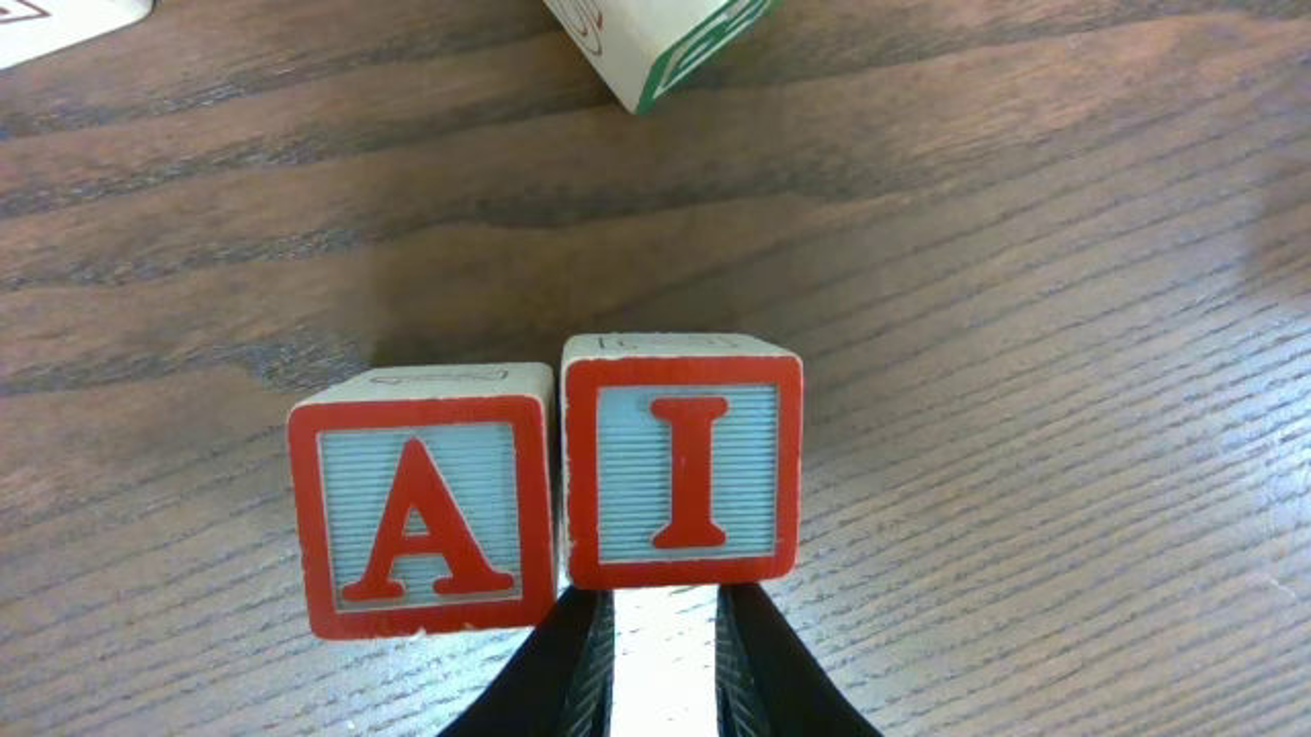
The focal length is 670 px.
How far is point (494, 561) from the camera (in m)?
0.081
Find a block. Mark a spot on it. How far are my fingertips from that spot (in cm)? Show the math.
Where the fingertips would meet: pixel (653, 604), depth ≈ 9.5 cm
Block: pixel (416, 443), depth ≈ 7.8 cm
Forward = object depth − fingertip depth = 7.8 − 9.5 = -1.7 cm
Right of the fingertips ≈ -2.8 cm
Down from the fingertips ≈ -2.5 cm
Straight-line distance = √(forward² + right² + down²) = √((-1.7)² + (-2.8)² + (-2.5)²) = 4.1 cm
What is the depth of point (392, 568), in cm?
8.0
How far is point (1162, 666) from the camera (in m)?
0.132
